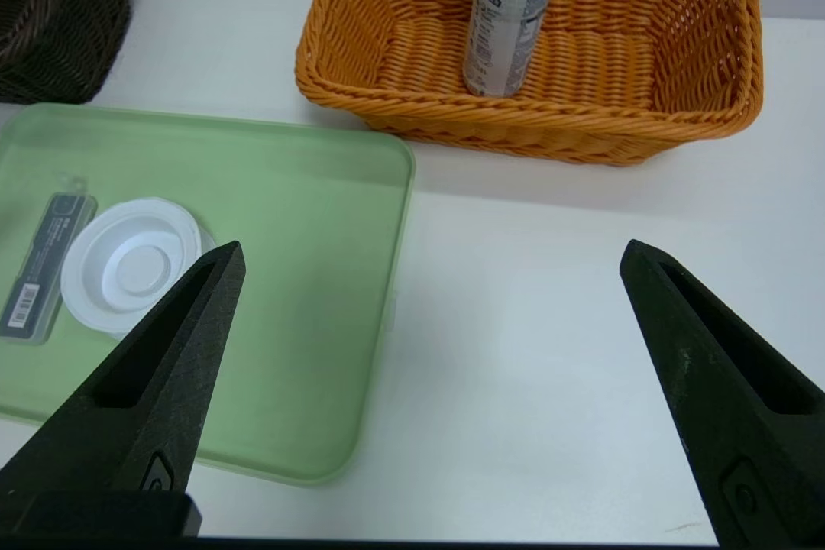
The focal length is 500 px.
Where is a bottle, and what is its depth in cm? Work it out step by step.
Pixel: (504, 24)
Edges: (468, 40), (533, 51)
Size in the image = √((533 - 468)² + (51 - 40)²) = 66 px
True size ≈ 4.7 cm
Distance from the camera = focal length × true size / size in the image = 500 × 4.7 / 66 = 35.6 cm
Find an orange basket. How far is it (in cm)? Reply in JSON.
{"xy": [644, 85], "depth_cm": 39.9}
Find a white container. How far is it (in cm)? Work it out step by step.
Pixel: (144, 241)
Edges: (72, 314), (179, 207)
Size in the image = √((179 - 72)² + (314 - 207)²) = 151 px
True size ≈ 10.5 cm
Distance from the camera = focal length × true size / size in the image = 500 × 10.5 / 151 = 34.8 cm
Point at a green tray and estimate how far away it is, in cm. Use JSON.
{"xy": [297, 189], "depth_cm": 40.5}
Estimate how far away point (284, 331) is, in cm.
35.9
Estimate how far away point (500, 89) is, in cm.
38.8
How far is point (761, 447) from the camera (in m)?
0.069
